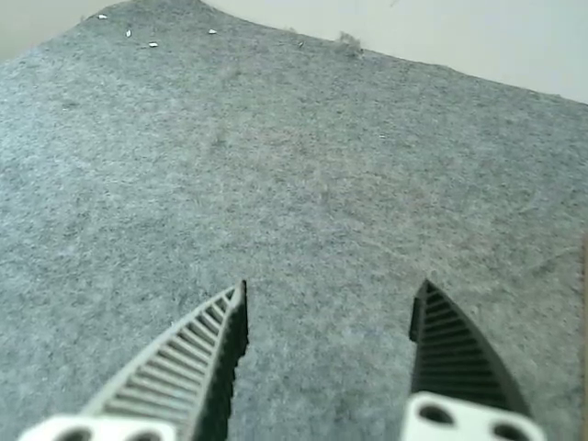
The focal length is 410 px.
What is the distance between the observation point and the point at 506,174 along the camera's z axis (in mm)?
276

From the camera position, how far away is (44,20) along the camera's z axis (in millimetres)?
526

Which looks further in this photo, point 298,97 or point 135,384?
point 298,97

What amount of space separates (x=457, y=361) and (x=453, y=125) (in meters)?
0.249

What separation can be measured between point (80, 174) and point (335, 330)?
0.189m

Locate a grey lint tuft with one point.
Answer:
(347,39)

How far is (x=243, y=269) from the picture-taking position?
0.226 meters

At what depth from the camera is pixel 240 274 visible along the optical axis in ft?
0.739

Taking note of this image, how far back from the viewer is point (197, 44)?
1.202 feet

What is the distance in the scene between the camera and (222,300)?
0.115 m

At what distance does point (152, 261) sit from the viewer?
228 mm

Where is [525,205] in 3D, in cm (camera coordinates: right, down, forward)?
(14.6, -1.1, 25.9)

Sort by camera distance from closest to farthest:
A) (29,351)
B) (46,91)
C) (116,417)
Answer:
(116,417), (29,351), (46,91)

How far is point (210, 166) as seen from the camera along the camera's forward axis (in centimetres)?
27.5

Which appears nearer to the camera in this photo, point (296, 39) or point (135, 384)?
point (135, 384)

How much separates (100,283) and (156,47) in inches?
9.23

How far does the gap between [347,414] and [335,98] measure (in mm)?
229

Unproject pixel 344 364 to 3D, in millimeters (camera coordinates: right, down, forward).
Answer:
(24, 67, 197)
